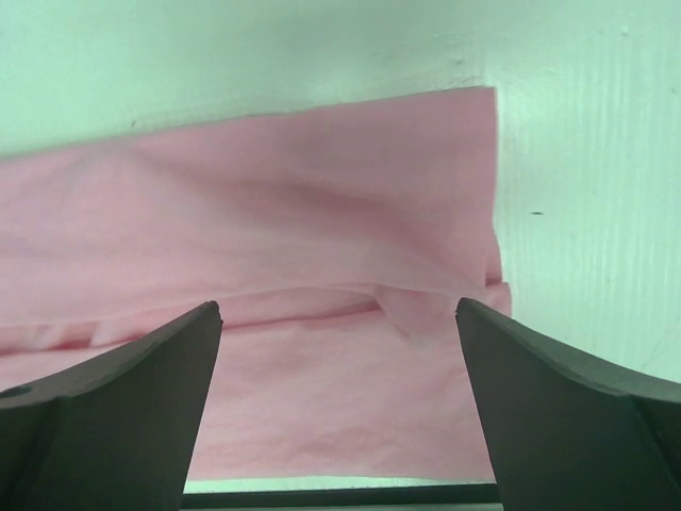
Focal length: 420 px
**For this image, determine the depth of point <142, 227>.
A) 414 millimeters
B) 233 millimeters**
B) 233 millimeters

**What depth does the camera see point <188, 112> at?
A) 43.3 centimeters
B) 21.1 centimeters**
B) 21.1 centimeters

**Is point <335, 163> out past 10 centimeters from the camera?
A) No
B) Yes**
B) Yes

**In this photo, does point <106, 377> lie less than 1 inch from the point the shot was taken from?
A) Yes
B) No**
B) No

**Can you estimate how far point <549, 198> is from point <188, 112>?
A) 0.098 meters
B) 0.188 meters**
B) 0.188 meters

